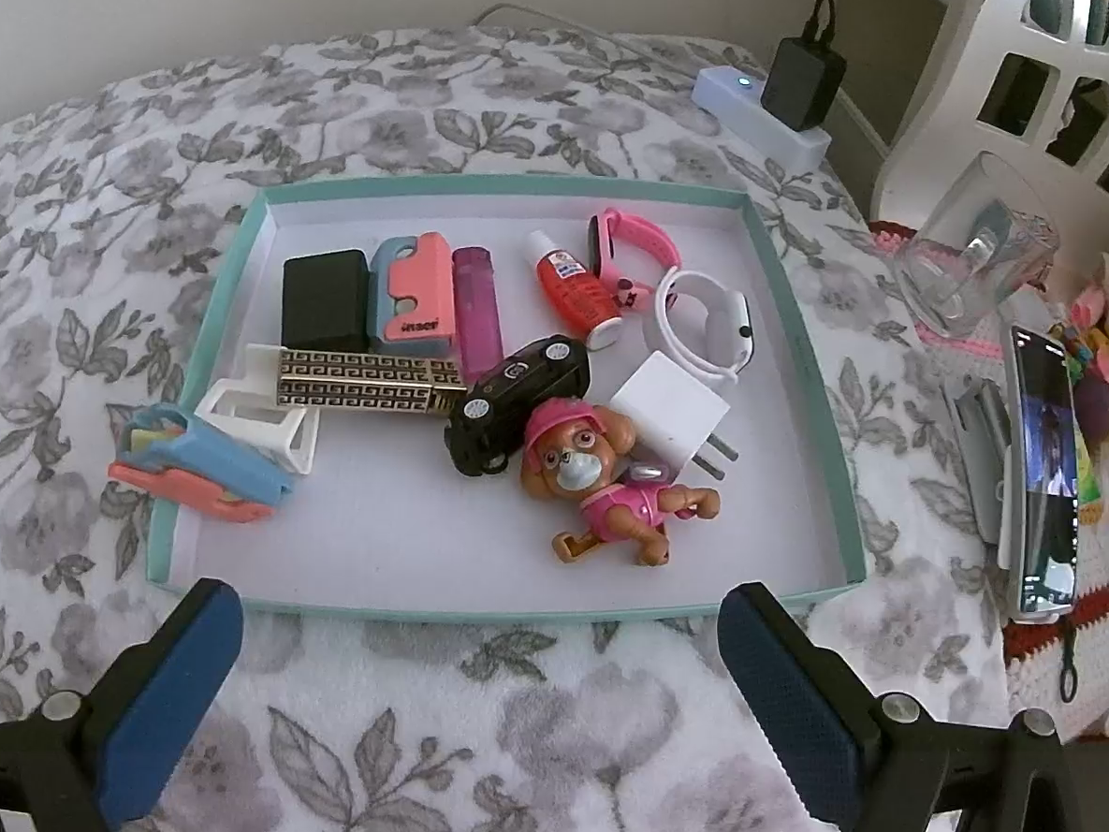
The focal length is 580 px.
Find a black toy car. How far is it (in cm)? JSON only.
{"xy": [518, 393], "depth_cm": 22.8}
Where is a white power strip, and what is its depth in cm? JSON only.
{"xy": [756, 117], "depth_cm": 35.2}
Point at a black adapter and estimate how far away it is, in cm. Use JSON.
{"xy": [803, 80], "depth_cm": 30.3}
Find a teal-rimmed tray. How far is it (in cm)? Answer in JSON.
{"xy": [803, 359], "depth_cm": 24.7}
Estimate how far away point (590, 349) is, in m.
0.27
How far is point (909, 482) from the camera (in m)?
0.23
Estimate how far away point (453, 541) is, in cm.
23.0
